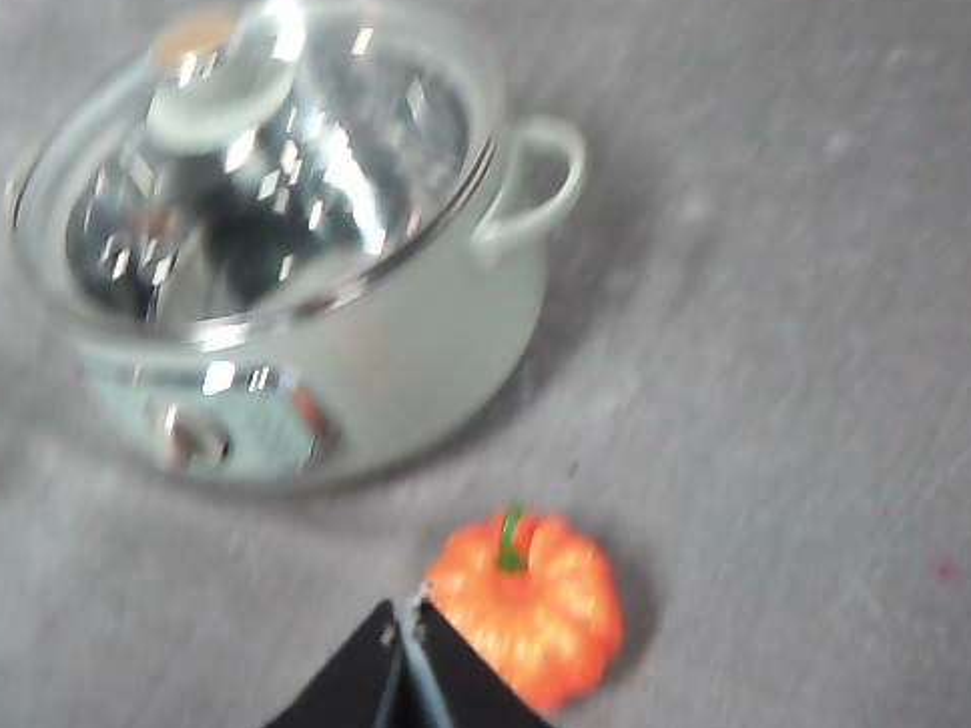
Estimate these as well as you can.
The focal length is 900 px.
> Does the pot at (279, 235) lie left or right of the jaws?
left
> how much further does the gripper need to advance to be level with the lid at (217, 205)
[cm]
around 42.3 cm
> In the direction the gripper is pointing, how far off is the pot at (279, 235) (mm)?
around 437 mm
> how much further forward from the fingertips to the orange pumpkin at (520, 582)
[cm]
around 20.5 cm
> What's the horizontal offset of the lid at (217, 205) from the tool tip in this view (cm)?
10.7 cm left
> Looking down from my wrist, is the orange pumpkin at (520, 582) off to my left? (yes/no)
no
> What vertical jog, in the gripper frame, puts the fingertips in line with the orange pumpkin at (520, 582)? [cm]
11.0 cm down
